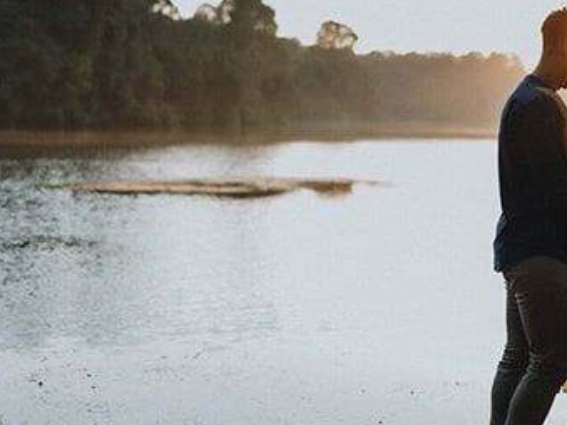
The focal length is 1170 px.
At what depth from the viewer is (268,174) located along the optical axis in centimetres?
5535

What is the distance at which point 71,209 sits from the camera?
110 ft

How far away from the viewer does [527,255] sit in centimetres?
571

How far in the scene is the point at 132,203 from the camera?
3654 cm

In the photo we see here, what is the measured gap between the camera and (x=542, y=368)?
5832mm

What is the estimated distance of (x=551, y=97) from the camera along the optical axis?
221 inches

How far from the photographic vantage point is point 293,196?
140 ft

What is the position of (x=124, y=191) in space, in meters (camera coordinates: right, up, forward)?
(-5.52, 0.73, 40.77)

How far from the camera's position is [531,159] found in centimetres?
563

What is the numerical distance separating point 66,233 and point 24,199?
9.01m

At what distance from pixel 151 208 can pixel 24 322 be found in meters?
19.1

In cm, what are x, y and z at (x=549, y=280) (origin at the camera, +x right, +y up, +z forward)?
(128, -33, 567)

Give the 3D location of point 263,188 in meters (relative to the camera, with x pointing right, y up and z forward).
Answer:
(-0.78, 0.94, 45.55)

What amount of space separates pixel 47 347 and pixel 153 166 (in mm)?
44029

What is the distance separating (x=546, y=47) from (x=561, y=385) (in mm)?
1708

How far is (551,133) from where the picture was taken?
5575 millimetres
